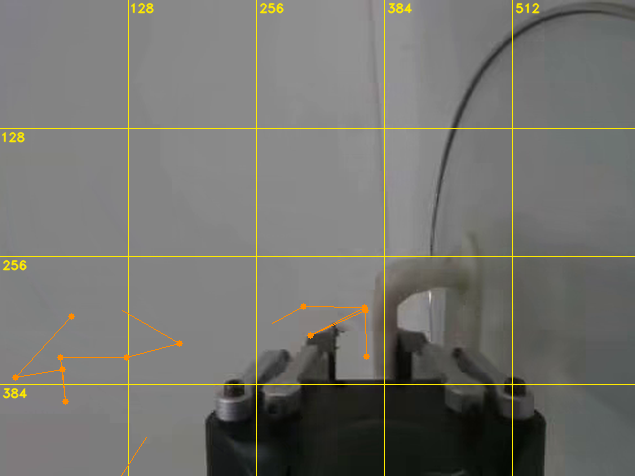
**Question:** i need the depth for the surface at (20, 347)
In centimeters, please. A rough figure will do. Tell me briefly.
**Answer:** 46 cm from the camera.

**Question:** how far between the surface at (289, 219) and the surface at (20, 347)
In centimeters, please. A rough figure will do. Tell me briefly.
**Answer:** Somewhere around 31 cm.

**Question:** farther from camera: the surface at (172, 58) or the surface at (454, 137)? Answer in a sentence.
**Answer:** I think the surface at (172, 58).

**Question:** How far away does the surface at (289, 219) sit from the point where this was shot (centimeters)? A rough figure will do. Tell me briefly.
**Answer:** About 49 cm from the camera.

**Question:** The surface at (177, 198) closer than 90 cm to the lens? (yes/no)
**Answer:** yes

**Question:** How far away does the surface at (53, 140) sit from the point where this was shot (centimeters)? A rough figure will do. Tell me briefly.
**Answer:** Roughly 45 cm.

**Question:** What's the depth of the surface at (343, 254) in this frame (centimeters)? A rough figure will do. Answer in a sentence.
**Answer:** It's 50 cm away.

